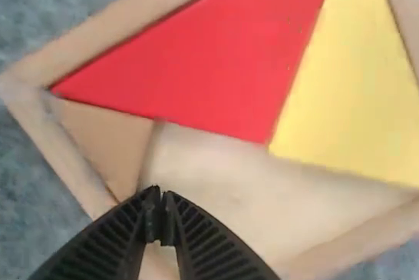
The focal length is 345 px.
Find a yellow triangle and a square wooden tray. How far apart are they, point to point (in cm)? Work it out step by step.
Yellow triangle: at (347, 106), depth ≈ 12.3 cm
Square wooden tray: at (65, 144), depth ≈ 11.8 cm
Gap across the image ≈ 10.0 cm
Depth gap = 12.3 − 11.8 = 0.5 cm
Total distance = √(gap across the image² + depth gap²) = √(10.0² + 0.5²) = 10.0 cm
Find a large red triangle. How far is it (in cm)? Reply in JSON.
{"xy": [217, 60], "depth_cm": 11.3}
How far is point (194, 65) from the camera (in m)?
0.112
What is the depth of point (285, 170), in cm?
12.8
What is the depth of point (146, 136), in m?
0.120
